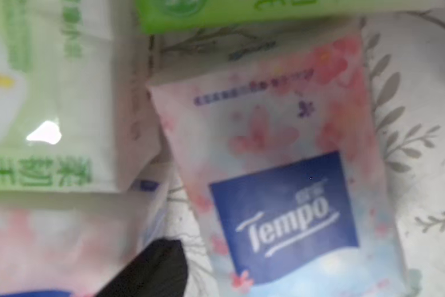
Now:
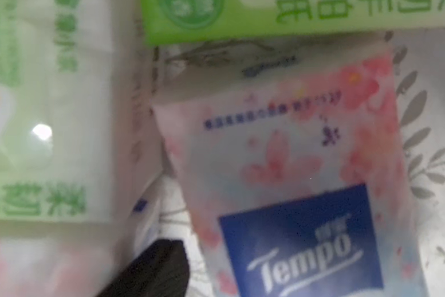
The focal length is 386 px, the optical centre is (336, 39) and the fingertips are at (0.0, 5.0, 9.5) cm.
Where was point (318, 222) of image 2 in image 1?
[297, 186]
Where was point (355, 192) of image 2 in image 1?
[329, 159]
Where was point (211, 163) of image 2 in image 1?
[201, 135]
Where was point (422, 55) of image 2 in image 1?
[394, 40]
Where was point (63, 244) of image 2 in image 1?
[87, 215]
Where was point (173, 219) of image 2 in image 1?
[174, 196]
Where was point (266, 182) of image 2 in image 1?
[250, 151]
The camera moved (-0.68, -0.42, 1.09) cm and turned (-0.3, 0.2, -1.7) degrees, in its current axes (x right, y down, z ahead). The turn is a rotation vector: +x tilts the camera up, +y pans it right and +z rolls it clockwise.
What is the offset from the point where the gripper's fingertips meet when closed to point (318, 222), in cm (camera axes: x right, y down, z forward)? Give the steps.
Match in image 1: (297, 186)
Lens distortion: small
Without the rotation = (297, 186) rotated by (0.3, -0.2, 1.7) degrees = (291, 183)
Parallax in y = 183 - 222 = -39 px
Pixels from centre = 183 - 39 = 144 px
Depth = (focal length · move down - pixels from centre · move ahead) / parallax = (386 · (-0.42) - 144 · 1.09) / (-39) = (-162.12 - 156.96) / (-39) = -319.08 / (-39) = 8.2 cm
Right of the camera ≈ -0.4 cm
Down from the camera ≈ 3.6 cm
Offset = (right, down, depth) - fingertips = (-0.4, 3.6, 8.2) - (0.0, 5.0, 9.5) = (-0.4, -1.4, -1.3) cm
Between the fingers? no
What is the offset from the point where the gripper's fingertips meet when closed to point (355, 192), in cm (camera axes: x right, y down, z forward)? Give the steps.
Match in image 1: (329, 159)
Lens distortion: small
Without the rotation = (329, 159) rotated by (0.3, -0.2, 1.7) degrees = (324, 157)
Parallax in y = 157 - 192 = -35 px
Pixels from centre = 157 - 39 = 118 px
Depth = (focal length · move down - pixels from centre · move ahead) / parallax = (386 · (-0.42) - 118 · 1.09) / (-35) = (-162.12 - 128.62) / (-35) = -290.74 / (-35) = 8.3 cm
Right of the camera ≈ 0.4 cm
Down from the camera ≈ 3.1 cm
Offset = (right, down, depth) - fingertips = (0.4, 3.1, 8.3) - (0.0, 5.0, 9.5) = (0.4, -1.9, -1.2) cm
Between the fingers? no
